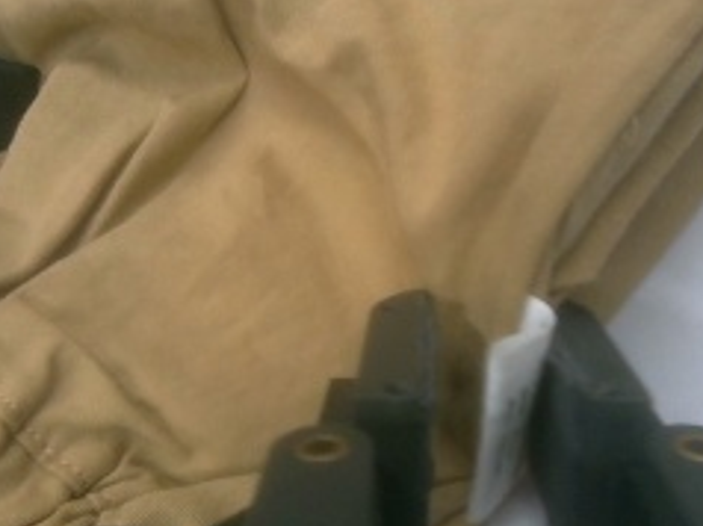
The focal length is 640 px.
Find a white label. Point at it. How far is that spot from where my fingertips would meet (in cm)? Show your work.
Where the fingertips would meet: pixel (469, 339), depth: about 11.2 cm
White label: pixel (509, 391), depth: about 8.1 cm
Ahead = object depth - fingertip depth = 8.1 - 11.2 = -3.1 cm
Right of the fingertips: about 0.3 cm
Down from the fingertips: about 0.5 cm
Distance = sqrt(ahead^2 + right^2 + down^2) = sqrt((-3.1)^2 + 0.3^2 + 0.5^2) = 3.2 cm
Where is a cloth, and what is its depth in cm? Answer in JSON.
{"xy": [282, 169], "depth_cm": 12.7}
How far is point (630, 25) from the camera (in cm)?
8.6
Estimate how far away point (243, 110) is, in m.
0.140
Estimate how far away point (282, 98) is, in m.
0.133
